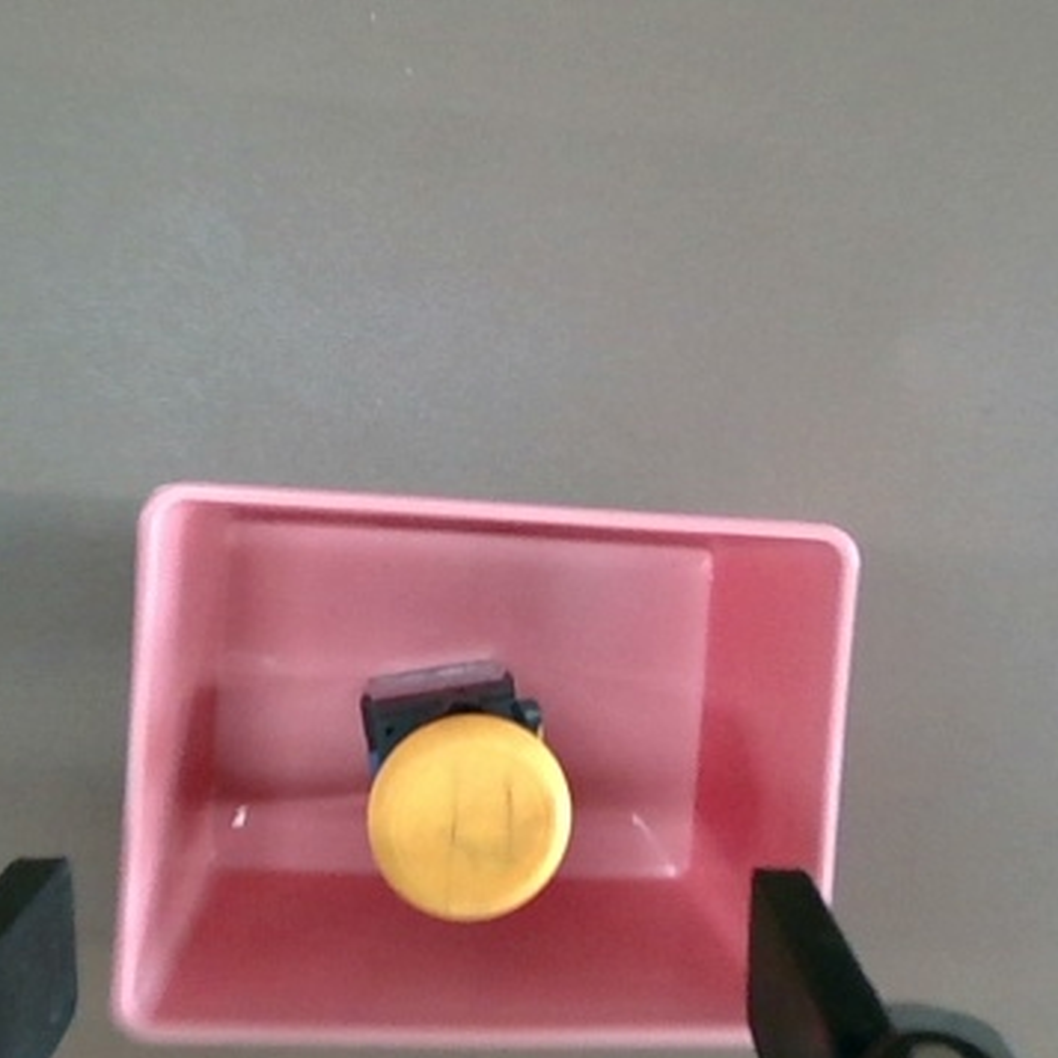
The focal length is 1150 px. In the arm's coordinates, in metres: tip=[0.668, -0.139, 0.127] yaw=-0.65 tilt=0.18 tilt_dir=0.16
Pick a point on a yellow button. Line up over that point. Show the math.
Yellow button: at (465, 818)
Going straight down, the gripper lands at: (404, 802)
Offset right in the picture: about 0.011 m
Offset up in the picture: about -0.003 m
Picture right, in the arm's axes = (cos(yaw), sin(yaw)) = (cos(-0.65), sin(-0.65)) = (0.796, -0.605)
Picture up, in the arm's axes = (-sin(yaw), cos(yaw)) = (0.605, 0.796)
Move = offset right * picture right + offset up * picture up = 0.011 * (0.796, -0.605) + (-0.003) * (0.605, 0.796) = (0.007, -0.009) m
Target = tip + move = (0.668, -0.139) + (0.007, -0.009) = (0.675, -0.148) m
Length of the move = sqrt(0.007^2 + (-0.009)^2) = 0.011 m
Lined up before the move (within 0.02 m)? 0.011 < 0.02, so yes
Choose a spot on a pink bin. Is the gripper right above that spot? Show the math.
Pink bin: at (170, 771)
Going straight down, the gripper lands at: (404, 802)
Offset right in the picture: about -0.048 m
Offset up in the picture: about 0.000 m
Picture right, in the arm's axes = (cos(yaw), sin(yaw)) = (cos(-0.65), sin(-0.65)) = (0.796, -0.605)
Picture up, in the arm's axes = (-sin(yaw), cos(yaw)) = (0.605, 0.796)
Move = offset right * picture right + offset up * picture up = -0.048 * (0.796, -0.605) + 0.000 * (0.605, 0.796) = (-0.038, 0.029) m
Target = tip + move = (0.668, -0.139) + (-0.038, 0.029) = (0.630, -0.110) m
Length of the move = sqrt((-0.038)^2 + 0.029^2) = 0.048 m
Lined up (within 0.02 m)? 0.048 >= 0.02, so no
